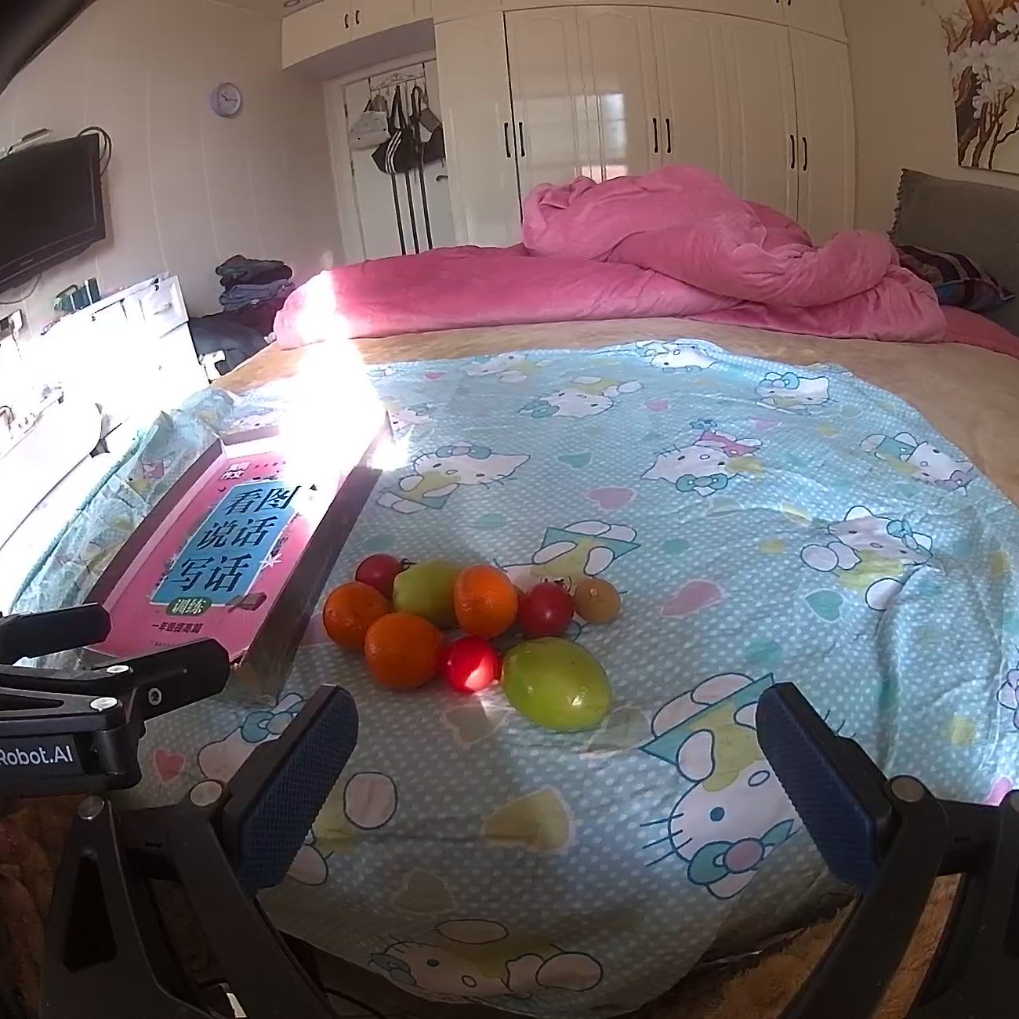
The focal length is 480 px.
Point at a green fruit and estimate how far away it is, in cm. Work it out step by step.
Location: (554, 680)
Endpoints: (556, 637), (556, 730)
Apparent span = 730 − 637 = 93 px
Real span ≈ 4.4 cm
Distance from the camera = focal length × real span ÷ apparent span = 480 × 4.4 ÷ 93 = 22.7 cm
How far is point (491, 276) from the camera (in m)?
0.805
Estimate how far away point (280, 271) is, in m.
1.781
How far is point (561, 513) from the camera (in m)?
0.346
